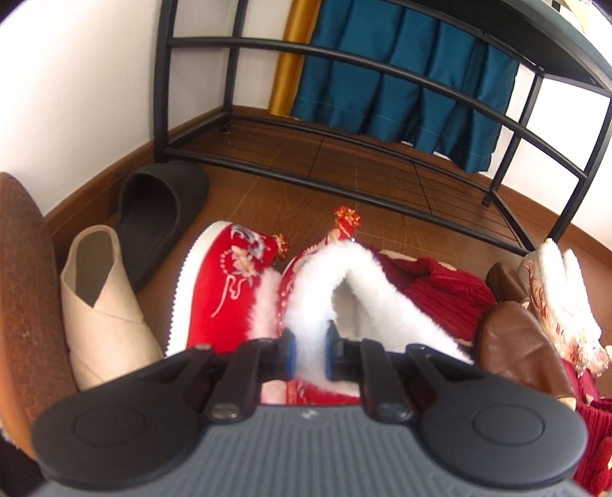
The z-distance from the camera to point (540, 155) is 64.3 cm.
Of point (490, 262) and point (540, 170), nearest the camera position is point (490, 262).
Point (183, 64) appears at a camera distance of 41.3 cm.
The depth of point (424, 182) is 67.5 cm.
